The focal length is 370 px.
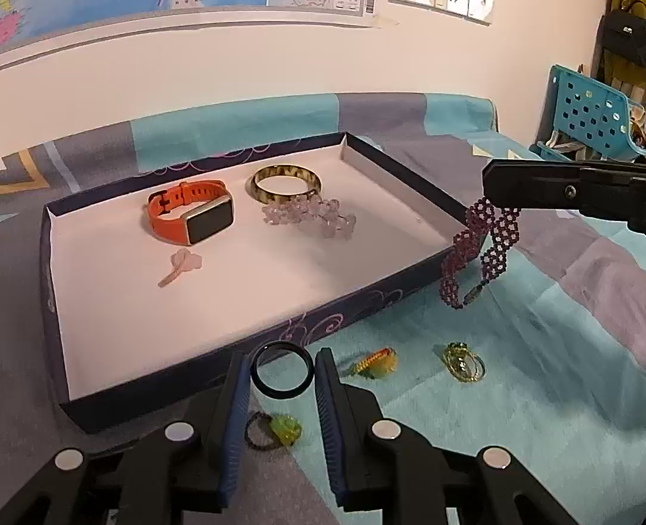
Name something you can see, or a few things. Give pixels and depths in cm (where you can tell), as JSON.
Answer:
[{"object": "green-stone ring", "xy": [280, 430]}, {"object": "orange watch", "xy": [190, 217], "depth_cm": 23.5}, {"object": "black ring", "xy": [281, 373]}, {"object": "clear bead bracelet", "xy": [310, 217]}, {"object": "purple beaded bracelet", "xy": [480, 253]}, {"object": "gold bangle", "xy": [286, 183]}]

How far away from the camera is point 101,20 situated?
24.5 cm

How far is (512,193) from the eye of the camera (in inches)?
5.65

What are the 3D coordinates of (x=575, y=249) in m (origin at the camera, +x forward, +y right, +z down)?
(0.315, 0.262, -0.014)

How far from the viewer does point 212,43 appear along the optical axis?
326 millimetres

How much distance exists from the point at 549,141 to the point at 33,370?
106.9cm

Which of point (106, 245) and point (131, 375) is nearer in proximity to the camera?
point (131, 375)

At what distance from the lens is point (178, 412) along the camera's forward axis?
0.519 feet

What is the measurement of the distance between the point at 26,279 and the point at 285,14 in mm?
371

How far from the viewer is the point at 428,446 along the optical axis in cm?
7.4

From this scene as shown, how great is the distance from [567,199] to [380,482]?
0.427 ft

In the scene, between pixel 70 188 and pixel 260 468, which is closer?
pixel 260 468

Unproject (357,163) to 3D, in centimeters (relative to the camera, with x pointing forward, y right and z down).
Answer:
(36.5, 3.7, -10.0)

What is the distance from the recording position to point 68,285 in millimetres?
202

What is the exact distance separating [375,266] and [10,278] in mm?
270

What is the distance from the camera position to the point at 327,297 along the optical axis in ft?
0.75

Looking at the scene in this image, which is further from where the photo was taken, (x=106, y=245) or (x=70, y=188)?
(x=70, y=188)

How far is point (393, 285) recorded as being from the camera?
0.21 meters
